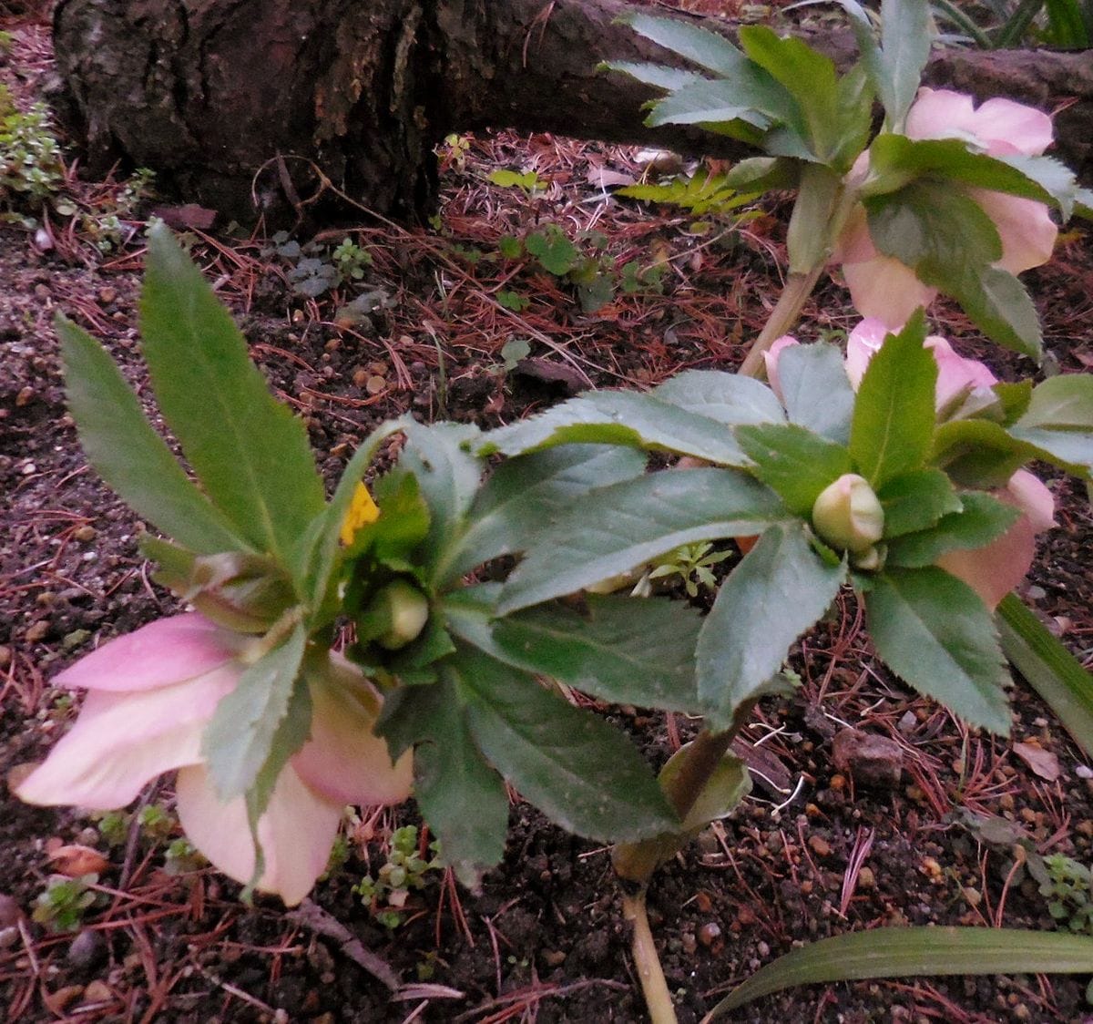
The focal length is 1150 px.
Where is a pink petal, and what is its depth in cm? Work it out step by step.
Location: (126, 743)
Edges: (25, 800), (235, 680)
Size in the image = √((235 - 25)² + (800 - 680)²) = 242 px
Real size ≈ 4.1 cm
Distance from the camera = focal length × real size / size in the image = 1150 × 4.1 / 242 = 19.5 cm
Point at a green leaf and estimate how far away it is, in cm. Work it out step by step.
Location: (223, 405)
Edges: (151, 231), (291, 543)
Size in the image = √((291 - 151)² + (543 - 231)²) = 342 px
Real size ≈ 6.3 cm
Distance from the camera = focal length × real size / size in the image = 1150 × 6.3 / 342 = 21.2 cm
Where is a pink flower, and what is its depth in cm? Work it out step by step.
Location: (170, 729)
Edges: (56, 680), (403, 798)
Size in the image = √((403 - 56)² + (798 - 680)²) = 367 px
Real size ≈ 6.3 cm
Distance from the camera = focal length × real size / size in the image = 1150 × 6.3 / 367 = 19.7 cm
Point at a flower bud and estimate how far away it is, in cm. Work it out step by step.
Location: (848, 515)
Edges: (838, 477), (859, 552)
Size in the image = √((859 - 838)² + (552 - 477)²) = 78 px
Real size ≈ 1.3 cm
Distance from the camera = focal length × real size / size in the image = 1150 × 1.3 / 78 = 19.2 cm
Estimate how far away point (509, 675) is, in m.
0.211
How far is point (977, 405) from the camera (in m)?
0.205
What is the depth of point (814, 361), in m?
0.227
